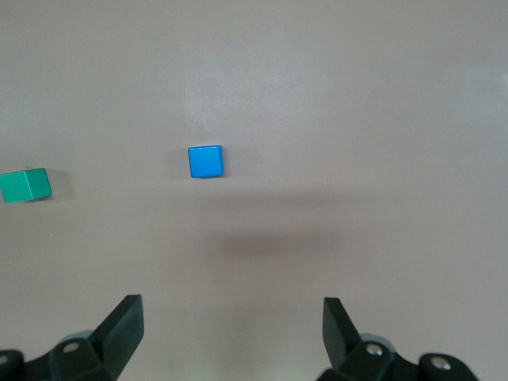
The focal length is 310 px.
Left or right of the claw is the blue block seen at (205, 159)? My answer: left.
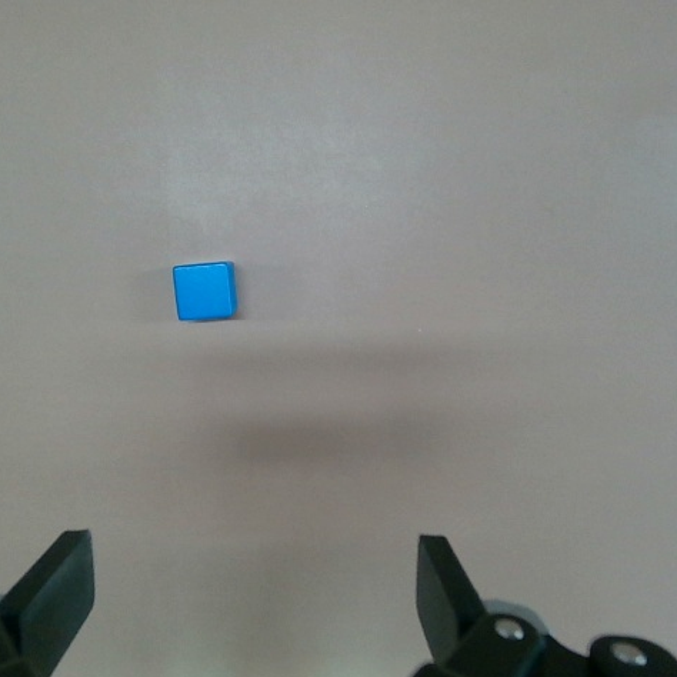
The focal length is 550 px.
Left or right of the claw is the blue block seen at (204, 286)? My answer: left.
